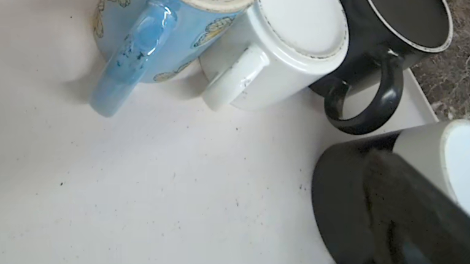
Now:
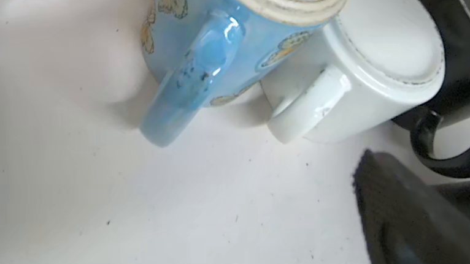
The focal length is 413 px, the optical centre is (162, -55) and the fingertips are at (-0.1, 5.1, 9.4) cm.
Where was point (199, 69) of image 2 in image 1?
[136, 50]
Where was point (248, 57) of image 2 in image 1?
[180, 39]
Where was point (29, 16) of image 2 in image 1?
out of view
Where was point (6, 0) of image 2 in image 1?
out of view
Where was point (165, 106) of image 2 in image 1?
[109, 82]
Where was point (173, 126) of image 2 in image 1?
[115, 99]
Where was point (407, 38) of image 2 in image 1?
[316, 20]
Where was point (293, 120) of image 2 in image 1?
[222, 92]
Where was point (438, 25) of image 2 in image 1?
[345, 8]
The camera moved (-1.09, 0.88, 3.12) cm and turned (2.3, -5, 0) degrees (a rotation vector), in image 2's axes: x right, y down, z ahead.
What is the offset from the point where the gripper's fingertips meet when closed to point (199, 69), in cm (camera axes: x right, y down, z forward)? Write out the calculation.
Same point in image 1: (136, 50)
Lens distortion: small
Corrected for the turn = (136, 50) rotated by (-2.3, 5, 0) degrees = (172, 68)
Parallax in x = 172 - 199 = -27 px
Pixels from centre = 172 - 162 = 10 px
Depth = (focal length · move right - pixels from centre · move ahead) / parallax = (413 · (-1.09) - 10 · 3.12) / (-27) = (-450.17 - 31.2) / (-27) = -481.37 / (-27) = 17.8 cm
Right of the camera ≈ 1.6 cm
Down from the camera ≈ 5.0 cm
From the fingertips = (right, down, depth) - fingertips = (1.6, 5.0, 17.8) - (-0.1, 5.1, 9.4) = (1.7, -0.1, 8.4) cm
Between the fingers? no
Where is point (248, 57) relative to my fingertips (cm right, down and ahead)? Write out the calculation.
Same point in image 1: (180, 39)
Lens distortion: small
Corrected for the turn = (180, 39) rotated by (-2.3, 5, 0) degrees = (217, 57)
Parallax in x = 217 - 248 = -31 px
Pixels from centre = 217 - 162 = 55 px
Depth = (focal length · move right - pixels from centre · move ahead) / parallax = (413 · (-1.09) - 55 · 3.12) / (-31) = (-450.17 - 171.6) / (-31) = -621.77 / (-31) = 20.1 cm
Right of the camera ≈ 4.2 cm
Down from the camera ≈ 5.1 cm
From the fingertips = (right, down, depth) - fingertips = (4.2, 5.1, 20.1) - (-0.1, 5.1, 9.4) = (4.3, 0.0, 10.7) cm
Between the fingers? no
